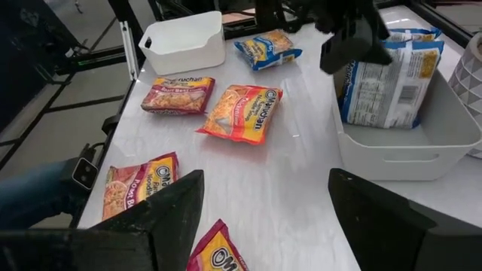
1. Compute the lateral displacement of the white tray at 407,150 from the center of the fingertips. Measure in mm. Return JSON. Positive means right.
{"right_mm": 167}
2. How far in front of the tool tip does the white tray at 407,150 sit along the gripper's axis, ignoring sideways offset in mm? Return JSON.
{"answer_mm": 144}
